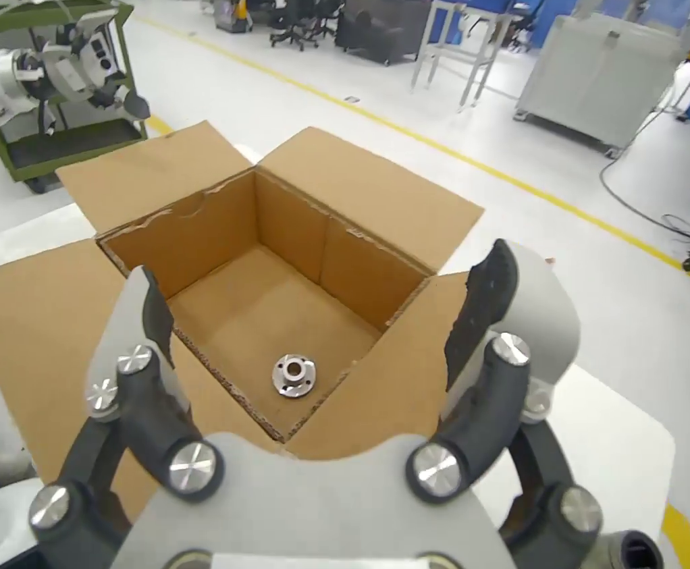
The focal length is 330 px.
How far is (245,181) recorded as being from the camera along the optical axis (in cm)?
45.7

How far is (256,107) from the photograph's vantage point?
2554 millimetres

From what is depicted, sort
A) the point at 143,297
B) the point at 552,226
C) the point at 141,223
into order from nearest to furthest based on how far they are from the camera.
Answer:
1. the point at 143,297
2. the point at 141,223
3. the point at 552,226

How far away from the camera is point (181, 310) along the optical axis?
472 millimetres

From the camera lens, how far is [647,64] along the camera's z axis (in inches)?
92.78

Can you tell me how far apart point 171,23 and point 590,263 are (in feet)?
18.11

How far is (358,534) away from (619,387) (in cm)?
167.1

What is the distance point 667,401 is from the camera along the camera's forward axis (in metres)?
1.27

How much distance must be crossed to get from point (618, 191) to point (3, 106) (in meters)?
3.32

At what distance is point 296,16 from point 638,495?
5.31 meters

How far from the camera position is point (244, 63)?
10.894ft

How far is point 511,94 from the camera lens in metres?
3.74

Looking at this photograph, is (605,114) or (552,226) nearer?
(552,226)

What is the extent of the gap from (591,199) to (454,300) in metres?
2.65

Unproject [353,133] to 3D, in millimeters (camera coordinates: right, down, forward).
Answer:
(52, -1218, 2520)

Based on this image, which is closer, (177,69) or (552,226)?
(552,226)

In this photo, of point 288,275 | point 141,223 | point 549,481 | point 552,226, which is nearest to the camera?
point 549,481

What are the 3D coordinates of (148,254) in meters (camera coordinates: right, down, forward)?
(-0.257, -0.036, 0.400)

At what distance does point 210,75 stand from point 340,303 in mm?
3529

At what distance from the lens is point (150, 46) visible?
10.820 feet

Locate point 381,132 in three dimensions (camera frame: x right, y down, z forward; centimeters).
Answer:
(29.3, -126.4, 260.9)

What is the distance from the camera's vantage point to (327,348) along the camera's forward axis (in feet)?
1.53

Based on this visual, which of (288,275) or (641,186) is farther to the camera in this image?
(641,186)
